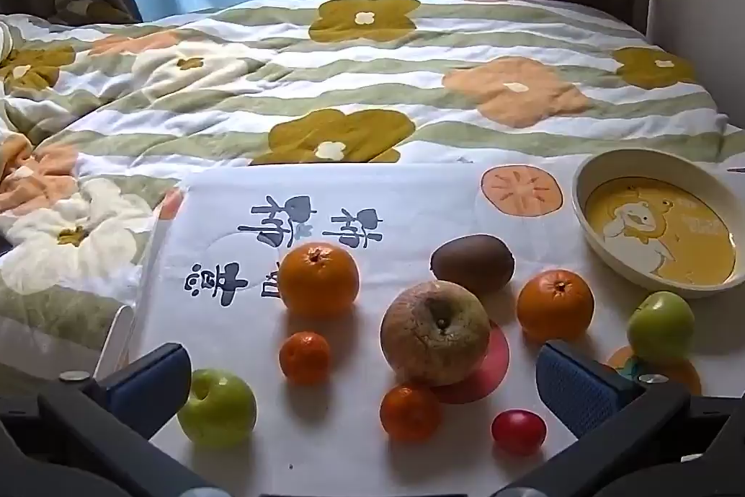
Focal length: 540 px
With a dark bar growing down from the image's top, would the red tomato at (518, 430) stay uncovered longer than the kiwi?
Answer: yes
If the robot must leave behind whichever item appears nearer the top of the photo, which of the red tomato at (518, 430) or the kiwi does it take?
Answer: the red tomato
